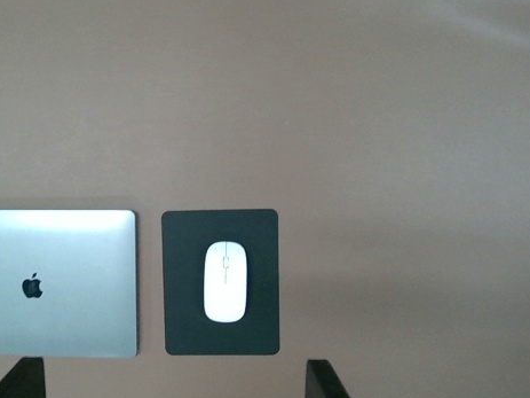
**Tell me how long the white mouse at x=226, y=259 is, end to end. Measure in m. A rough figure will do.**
0.12

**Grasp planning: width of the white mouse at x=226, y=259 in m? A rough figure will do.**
0.06

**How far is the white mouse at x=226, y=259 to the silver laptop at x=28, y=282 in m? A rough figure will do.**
0.29

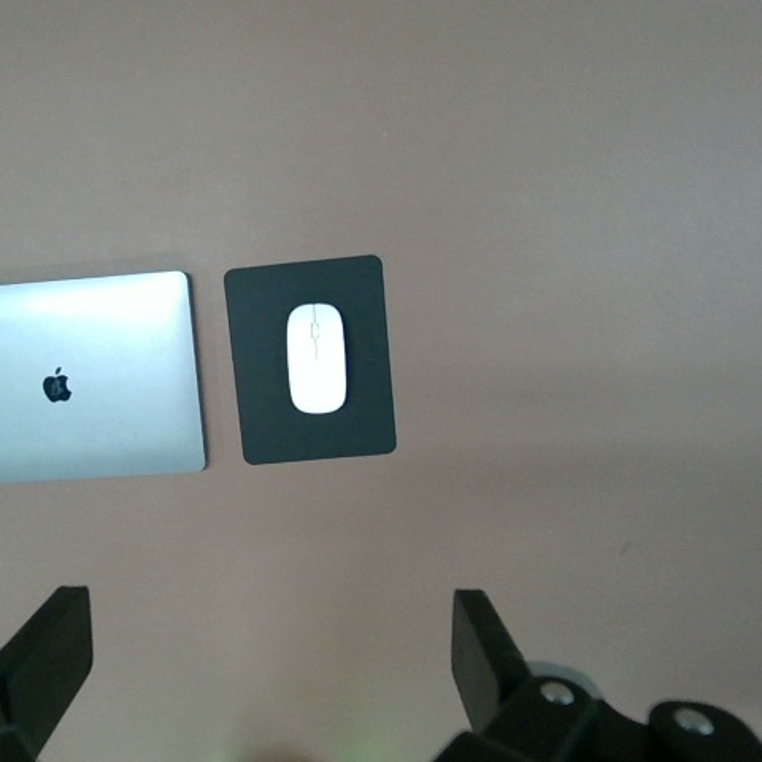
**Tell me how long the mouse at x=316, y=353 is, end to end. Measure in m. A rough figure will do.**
0.11

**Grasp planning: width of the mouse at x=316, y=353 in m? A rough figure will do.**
0.06

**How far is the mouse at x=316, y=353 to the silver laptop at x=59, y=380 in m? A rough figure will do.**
0.27

